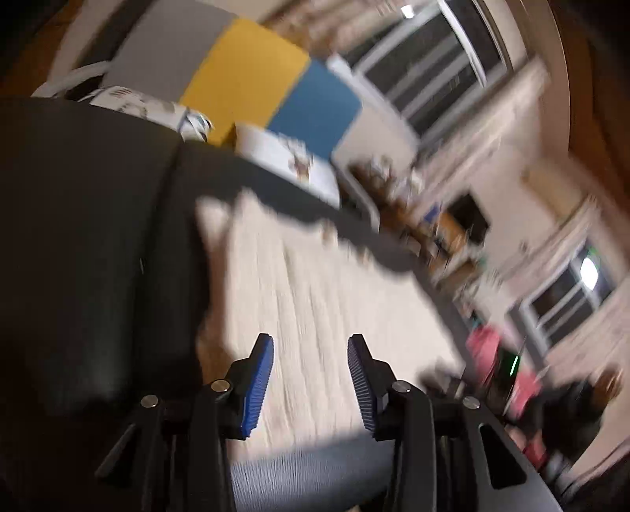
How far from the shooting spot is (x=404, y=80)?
3.835 feet

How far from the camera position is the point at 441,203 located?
1.86 meters

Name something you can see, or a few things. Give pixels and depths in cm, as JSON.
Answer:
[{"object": "sweater", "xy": [315, 299], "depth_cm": 25.6}]

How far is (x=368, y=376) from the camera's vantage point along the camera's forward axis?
82 millimetres

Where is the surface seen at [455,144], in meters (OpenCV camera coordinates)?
(1.124, -1.003, 1.424)

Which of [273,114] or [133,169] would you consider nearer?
[133,169]

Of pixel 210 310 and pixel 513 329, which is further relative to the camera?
pixel 513 329

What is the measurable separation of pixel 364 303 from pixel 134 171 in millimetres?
329

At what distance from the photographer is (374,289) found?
1.212 feet

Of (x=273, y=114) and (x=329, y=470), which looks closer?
(x=329, y=470)

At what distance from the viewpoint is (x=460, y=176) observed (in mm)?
1573

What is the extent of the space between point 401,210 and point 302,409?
1.41 metres

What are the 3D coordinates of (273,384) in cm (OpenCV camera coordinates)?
(-2.6, 8.0, 16.4)

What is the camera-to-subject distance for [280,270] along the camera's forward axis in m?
0.25

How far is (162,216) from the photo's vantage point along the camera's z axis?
19.4cm

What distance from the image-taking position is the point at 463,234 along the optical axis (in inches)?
80.24

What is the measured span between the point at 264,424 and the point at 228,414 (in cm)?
9.2

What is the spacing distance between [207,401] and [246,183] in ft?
1.08
